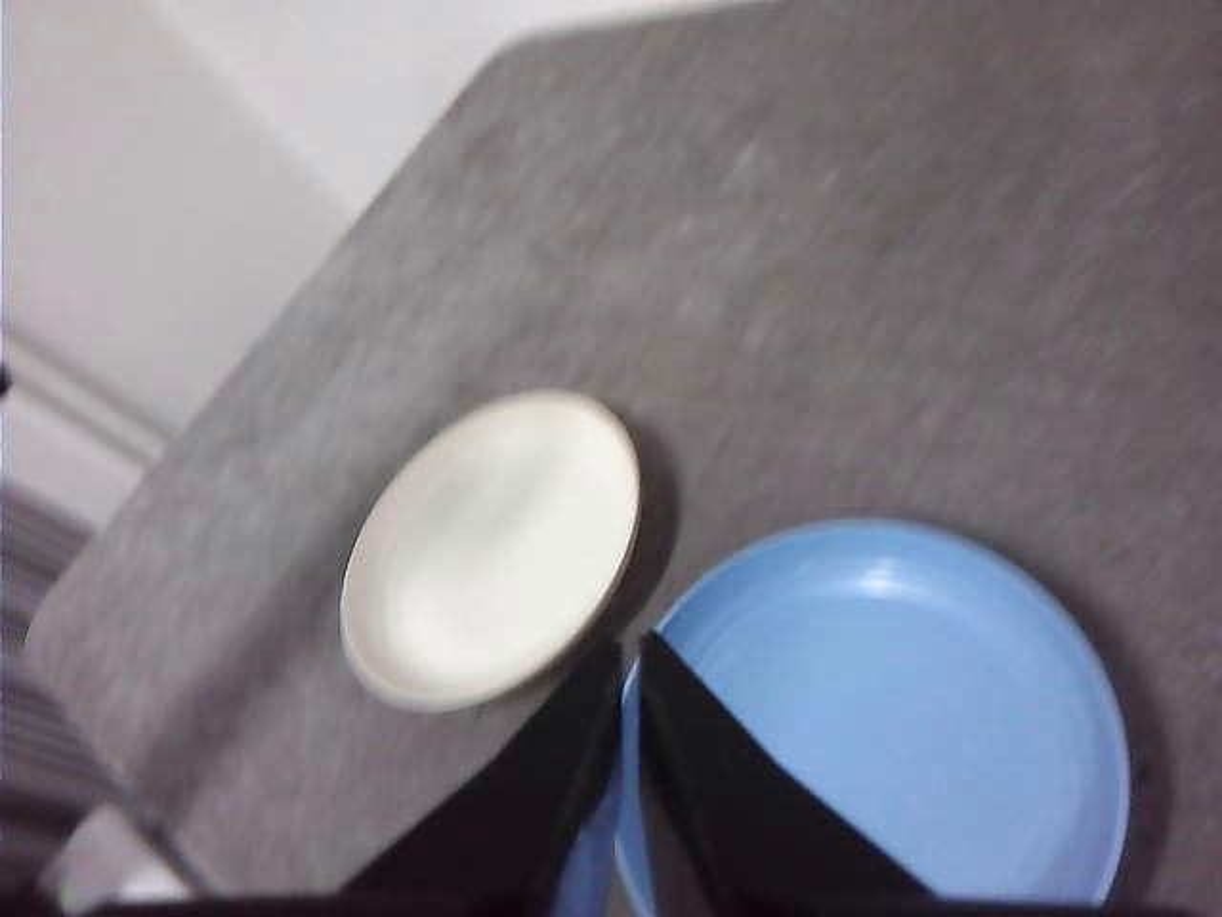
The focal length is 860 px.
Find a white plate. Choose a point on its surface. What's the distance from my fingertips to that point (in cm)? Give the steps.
Where the fingertips would meet: pixel (633, 662), depth ≈ 12.3 cm
White plate: pixel (489, 553), depth ≈ 51.2 cm
Forward = object depth - fingertip depth = 51.2 - 12.3 = 38.9 cm
Right of the fingertips ≈ -8.2 cm
Down from the fingertips ≈ 2.8 cm
Straight-line distance = sqrt(forward^2 + right^2 + down^2) = sqrt(38.9^2 + (-8.2)^2 + 2.8^2) = 39.9 cm
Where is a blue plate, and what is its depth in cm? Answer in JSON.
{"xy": [898, 663], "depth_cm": 36.0}
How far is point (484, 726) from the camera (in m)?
0.450
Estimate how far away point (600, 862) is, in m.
0.099
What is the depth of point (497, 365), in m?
0.620
